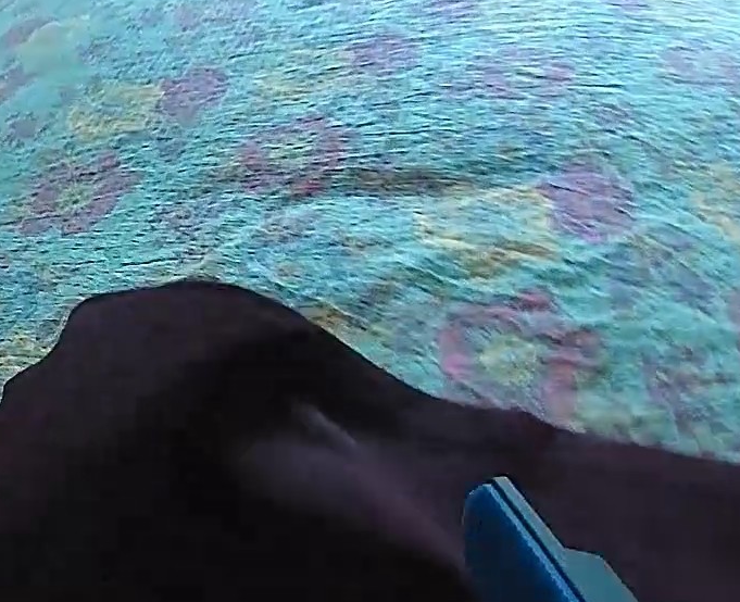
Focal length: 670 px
Prompt: Quick one: depth of the spot at pixel column 286, row 596? Tell me briefly.
Response: 6.9 in or so.

Prompt: How far into the scene is the spot at pixel column 148, row 225, counting from the camera? Tell me briefly.
Response: Close to 12.3 in.

Prompt: Given the spot at pixel column 2, row 598 and the spot at pixel column 376, row 102, return the one closer to the camera. Tell me briefly.
Response: The spot at pixel column 2, row 598.

Prompt: Identify the one closer to the camera: the spot at pixel column 652, row 516 or the spot at pixel column 468, row 316. Tell me briefly.
Response: The closer one is the spot at pixel column 652, row 516.

Prompt: Please tell me the depth of the spot at pixel column 101, row 488 as seen from the camera. Tell me briefly.
Response: That's 6.6 in.

Prompt: What is the Euclidean distance between the spot at pixel column 101, row 488 and the spot at pixel column 468, row 316? Tell me briefly.
Response: I get 5.9 in.

